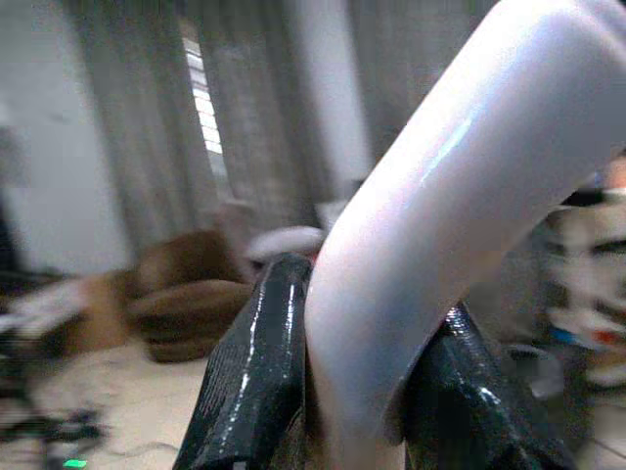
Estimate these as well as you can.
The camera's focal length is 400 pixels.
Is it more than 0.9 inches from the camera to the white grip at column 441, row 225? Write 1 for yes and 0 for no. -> 1
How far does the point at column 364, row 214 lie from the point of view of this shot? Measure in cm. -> 6.3 centimeters
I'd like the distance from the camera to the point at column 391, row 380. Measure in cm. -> 6.3 centimeters
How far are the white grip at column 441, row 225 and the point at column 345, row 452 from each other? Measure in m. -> 0.043 meters
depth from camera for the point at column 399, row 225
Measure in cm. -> 5.9 centimeters
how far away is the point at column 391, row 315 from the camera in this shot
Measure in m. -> 0.059 meters
